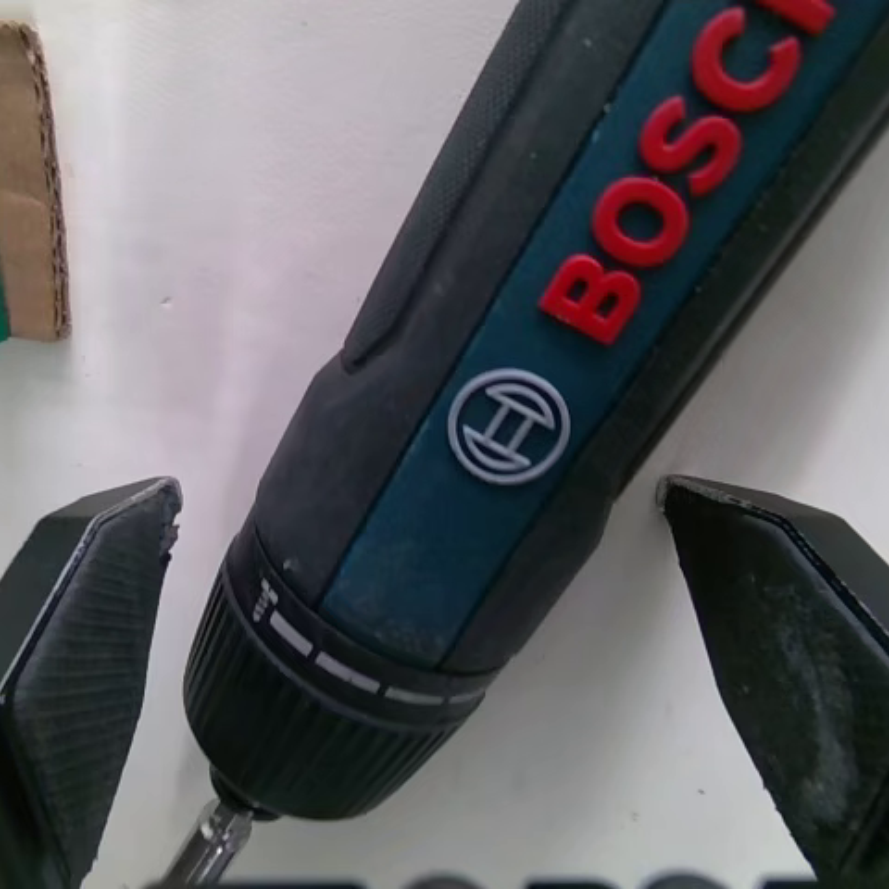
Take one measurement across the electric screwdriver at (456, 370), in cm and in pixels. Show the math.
Actual span ≈ 3.6 cm
Edges: (362, 304), (623, 486)
Apparent span = √((623 - 362)² + (486 - 304)²) = 318 px
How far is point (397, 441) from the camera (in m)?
0.080
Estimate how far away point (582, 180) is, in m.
0.068
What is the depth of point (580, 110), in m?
0.067
